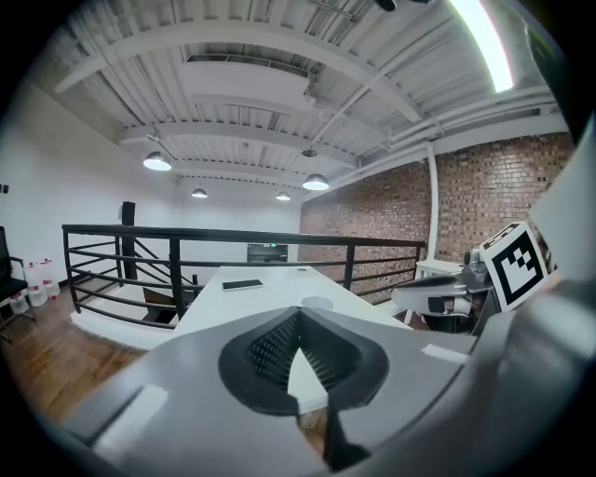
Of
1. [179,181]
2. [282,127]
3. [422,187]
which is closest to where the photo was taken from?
[422,187]

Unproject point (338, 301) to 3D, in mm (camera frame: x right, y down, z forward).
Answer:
(150, 237, 481)

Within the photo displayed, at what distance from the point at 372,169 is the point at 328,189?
1799 mm

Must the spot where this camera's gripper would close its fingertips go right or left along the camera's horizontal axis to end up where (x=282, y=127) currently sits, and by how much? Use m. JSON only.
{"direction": "left", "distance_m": 0.304}

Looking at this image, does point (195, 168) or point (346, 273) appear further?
point (195, 168)

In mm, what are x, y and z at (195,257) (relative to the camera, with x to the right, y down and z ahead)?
(-3953, 782, 4685)

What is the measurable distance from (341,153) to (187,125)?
10.807ft

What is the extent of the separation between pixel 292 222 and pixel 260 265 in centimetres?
552.9

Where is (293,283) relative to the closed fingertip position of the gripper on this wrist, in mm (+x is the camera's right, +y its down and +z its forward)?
(-27, 163, 525)

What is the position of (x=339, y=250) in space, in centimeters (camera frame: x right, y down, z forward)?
(117.5, 36.2, 386.2)

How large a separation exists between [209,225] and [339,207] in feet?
16.383

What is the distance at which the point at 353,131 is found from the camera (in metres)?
1.838

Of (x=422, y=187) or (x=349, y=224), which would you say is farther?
(x=349, y=224)

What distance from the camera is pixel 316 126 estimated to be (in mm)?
2230

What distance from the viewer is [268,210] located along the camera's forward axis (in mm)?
5976

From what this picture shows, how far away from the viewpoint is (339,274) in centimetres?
375.9

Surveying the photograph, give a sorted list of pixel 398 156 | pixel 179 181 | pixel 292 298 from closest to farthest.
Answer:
1. pixel 292 298
2. pixel 398 156
3. pixel 179 181

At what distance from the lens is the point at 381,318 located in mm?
360

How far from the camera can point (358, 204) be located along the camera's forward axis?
3.184m

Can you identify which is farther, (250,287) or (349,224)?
(349,224)

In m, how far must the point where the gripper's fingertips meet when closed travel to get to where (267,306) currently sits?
0.365

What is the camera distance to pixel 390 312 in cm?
144.3

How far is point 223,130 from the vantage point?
6.878 feet

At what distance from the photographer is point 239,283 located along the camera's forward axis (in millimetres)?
553

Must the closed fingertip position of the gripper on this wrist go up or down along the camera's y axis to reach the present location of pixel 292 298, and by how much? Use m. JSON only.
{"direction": "down", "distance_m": 0.172}

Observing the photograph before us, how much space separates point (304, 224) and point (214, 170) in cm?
398.4

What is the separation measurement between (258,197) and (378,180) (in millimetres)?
4672
